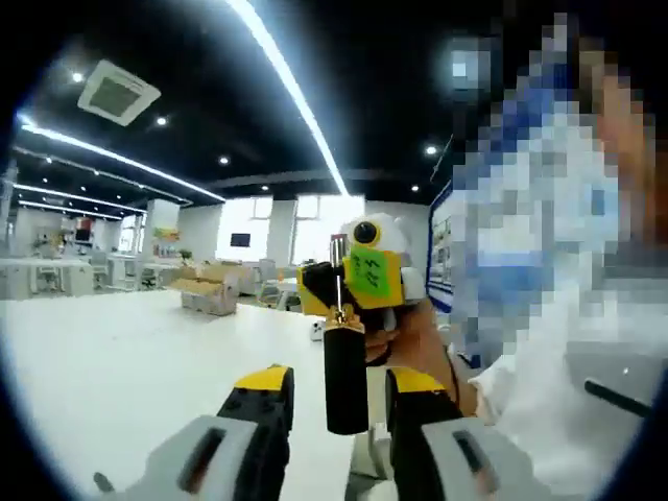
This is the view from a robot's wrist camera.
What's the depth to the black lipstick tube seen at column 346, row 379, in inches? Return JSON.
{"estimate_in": 3.6}
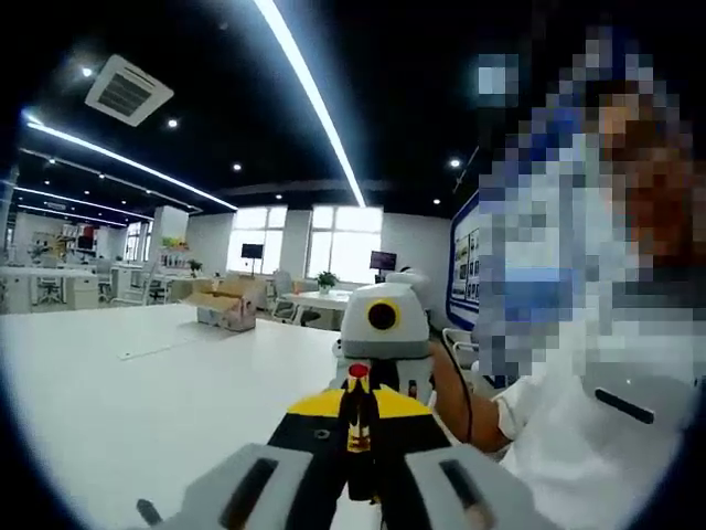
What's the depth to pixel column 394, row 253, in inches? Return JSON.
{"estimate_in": 182.1}
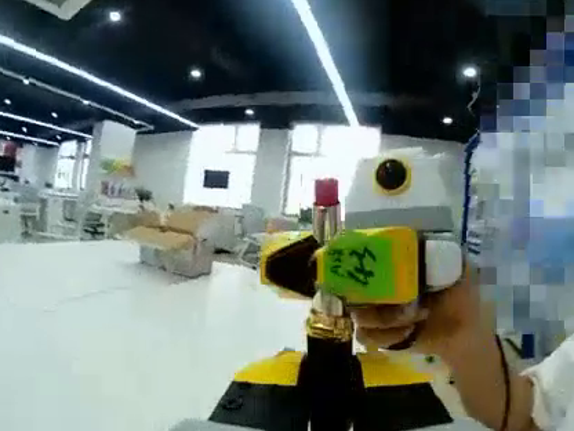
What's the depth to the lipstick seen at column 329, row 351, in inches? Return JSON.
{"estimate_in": 3.5}
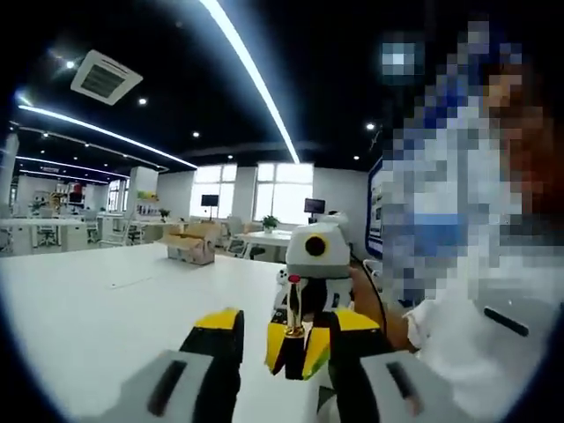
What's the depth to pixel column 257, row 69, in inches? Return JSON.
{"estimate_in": 59.6}
